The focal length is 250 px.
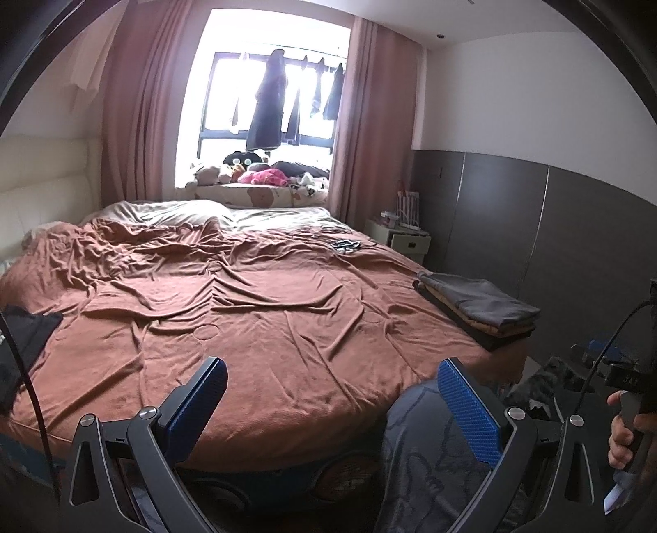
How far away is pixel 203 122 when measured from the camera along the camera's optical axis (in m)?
1.81

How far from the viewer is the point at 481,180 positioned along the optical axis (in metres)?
1.42

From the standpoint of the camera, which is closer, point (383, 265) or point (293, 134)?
point (383, 265)

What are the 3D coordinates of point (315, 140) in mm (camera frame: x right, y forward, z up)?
(-155, 2300, 1468)

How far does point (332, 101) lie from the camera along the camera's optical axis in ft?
5.89

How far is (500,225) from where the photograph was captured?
134.2 centimetres

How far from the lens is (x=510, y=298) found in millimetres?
651

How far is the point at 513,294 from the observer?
1295mm

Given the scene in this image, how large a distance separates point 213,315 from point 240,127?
2099 millimetres

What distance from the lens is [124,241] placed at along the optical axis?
32.56 inches

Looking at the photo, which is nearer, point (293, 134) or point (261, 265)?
point (261, 265)

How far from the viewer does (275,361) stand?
425 mm

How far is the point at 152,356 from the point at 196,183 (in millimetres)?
1554

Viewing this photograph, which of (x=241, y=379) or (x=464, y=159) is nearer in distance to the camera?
(x=241, y=379)

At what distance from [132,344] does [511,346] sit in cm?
90.1

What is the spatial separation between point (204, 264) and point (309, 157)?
1870 millimetres

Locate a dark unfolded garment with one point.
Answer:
(24,332)

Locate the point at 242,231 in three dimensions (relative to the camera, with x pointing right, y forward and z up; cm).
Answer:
(-43.2, 116.9, 25.4)
